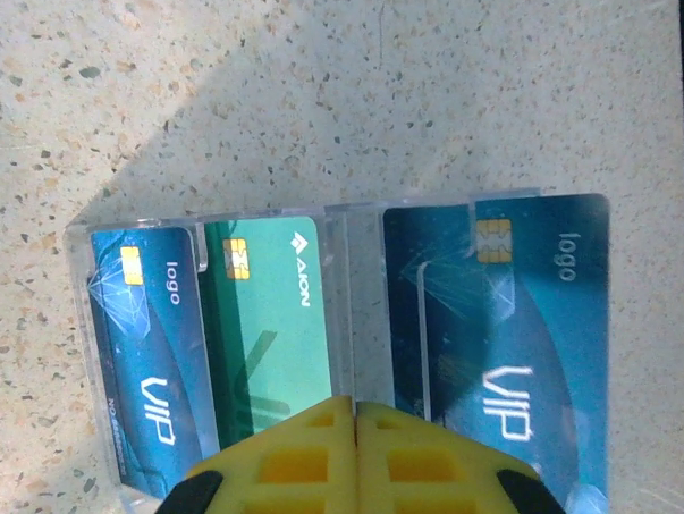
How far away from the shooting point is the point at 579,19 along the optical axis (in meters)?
0.269

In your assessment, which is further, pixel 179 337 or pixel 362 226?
pixel 362 226

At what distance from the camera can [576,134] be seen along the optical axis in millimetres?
276

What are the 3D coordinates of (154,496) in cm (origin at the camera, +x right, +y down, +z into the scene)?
(-5.7, 7.3, 13.4)

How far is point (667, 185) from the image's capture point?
1.132ft

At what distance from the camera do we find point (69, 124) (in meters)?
0.140

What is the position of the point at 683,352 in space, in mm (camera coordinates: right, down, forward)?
(304, 85, 385)

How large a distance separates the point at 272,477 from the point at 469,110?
0.676 feet

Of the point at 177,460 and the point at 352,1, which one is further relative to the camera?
the point at 352,1

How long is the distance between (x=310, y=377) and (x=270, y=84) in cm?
11.9

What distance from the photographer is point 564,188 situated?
274 mm

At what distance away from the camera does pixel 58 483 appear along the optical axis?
0.147m

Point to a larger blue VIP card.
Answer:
(520,321)

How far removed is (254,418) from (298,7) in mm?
154

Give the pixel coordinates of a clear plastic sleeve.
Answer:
[361, 225]

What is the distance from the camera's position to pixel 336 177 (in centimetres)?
19.1

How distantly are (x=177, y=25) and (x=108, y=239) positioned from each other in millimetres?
80

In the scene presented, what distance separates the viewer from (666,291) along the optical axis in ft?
1.176

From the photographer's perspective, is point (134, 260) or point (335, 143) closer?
point (134, 260)
